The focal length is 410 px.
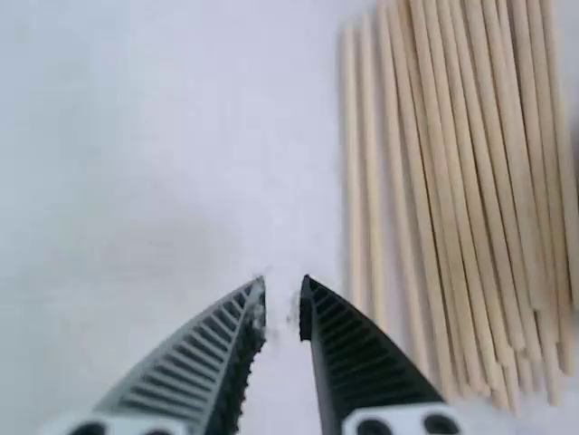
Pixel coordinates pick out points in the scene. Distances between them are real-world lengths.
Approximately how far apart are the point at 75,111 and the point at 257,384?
0.572 ft

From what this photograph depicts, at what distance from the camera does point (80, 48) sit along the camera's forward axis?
23.1 cm

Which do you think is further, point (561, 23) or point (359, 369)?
point (561, 23)

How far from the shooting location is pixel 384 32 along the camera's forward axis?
198 millimetres

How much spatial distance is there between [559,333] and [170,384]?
17.0 centimetres

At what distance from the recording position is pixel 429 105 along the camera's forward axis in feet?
0.62

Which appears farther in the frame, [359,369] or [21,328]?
[21,328]

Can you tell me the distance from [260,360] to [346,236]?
7.2 centimetres

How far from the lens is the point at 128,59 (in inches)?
8.84

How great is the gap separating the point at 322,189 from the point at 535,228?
9.6 centimetres

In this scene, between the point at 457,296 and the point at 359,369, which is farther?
the point at 457,296

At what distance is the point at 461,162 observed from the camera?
0.19 metres

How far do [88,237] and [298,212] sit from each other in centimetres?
11.2

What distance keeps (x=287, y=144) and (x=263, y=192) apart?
1.06 inches

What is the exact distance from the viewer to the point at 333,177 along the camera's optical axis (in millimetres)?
199

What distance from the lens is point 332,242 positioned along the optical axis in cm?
19.6

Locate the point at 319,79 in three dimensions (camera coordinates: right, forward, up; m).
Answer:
(0.015, 0.206, 0.070)

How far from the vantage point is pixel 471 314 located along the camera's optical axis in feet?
0.60

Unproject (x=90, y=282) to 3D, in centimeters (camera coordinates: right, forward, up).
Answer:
(-10.3, 21.3, -3.3)

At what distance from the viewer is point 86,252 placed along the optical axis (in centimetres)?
21.5

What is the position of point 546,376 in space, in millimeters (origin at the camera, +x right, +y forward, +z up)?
(111, 176, -68)
